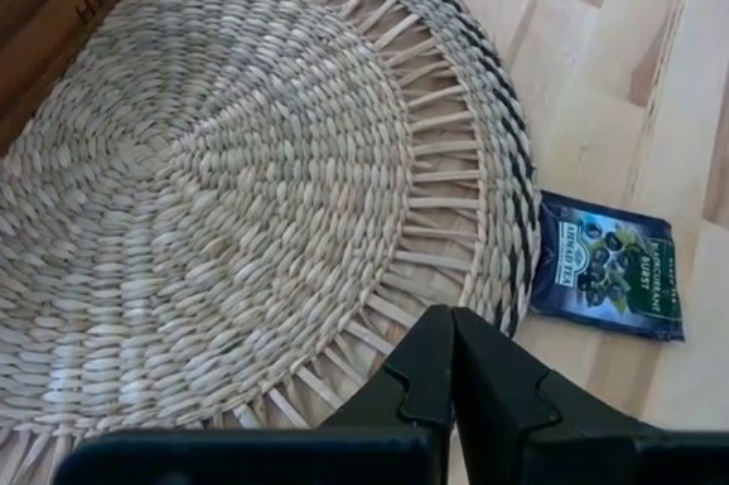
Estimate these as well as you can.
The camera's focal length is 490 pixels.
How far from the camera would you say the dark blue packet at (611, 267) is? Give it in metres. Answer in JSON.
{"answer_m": 0.240}
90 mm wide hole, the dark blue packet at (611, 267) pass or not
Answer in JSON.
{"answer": true}
